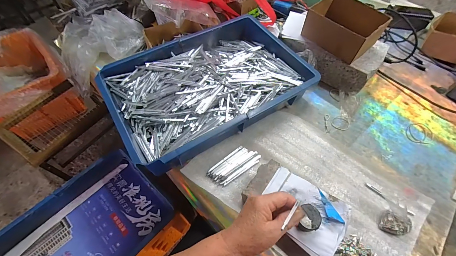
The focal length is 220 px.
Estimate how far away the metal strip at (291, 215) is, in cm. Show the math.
Endpoints: (300, 200), (281, 230)
True size ~ 4.5 cm
Size in pixels = sqrt((300 - 281)**2 + (230 - 200)**2) = 36 px
Distance = focal length * true size / size in pixels = 220 * 4.5 / 36 = 27.5 cm
